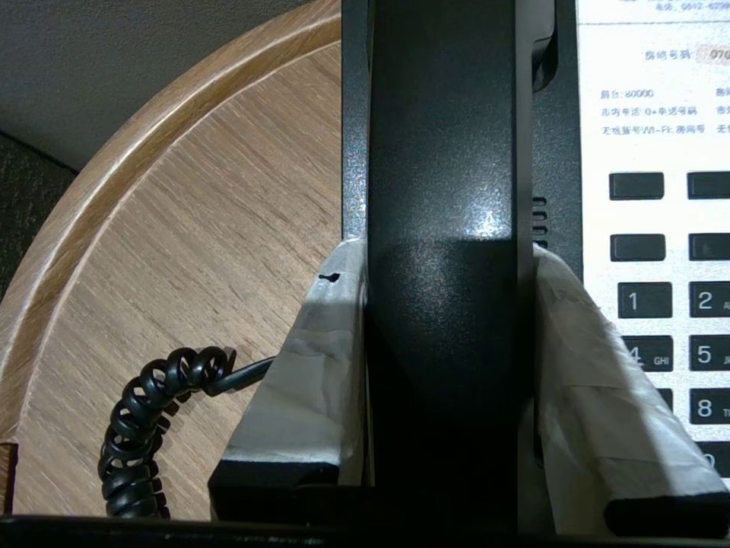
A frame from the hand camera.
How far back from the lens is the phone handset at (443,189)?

0.096 m

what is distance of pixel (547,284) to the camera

0.091 m

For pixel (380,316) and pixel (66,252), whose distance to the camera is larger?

pixel (66,252)

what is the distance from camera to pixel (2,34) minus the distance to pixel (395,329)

0.273 m

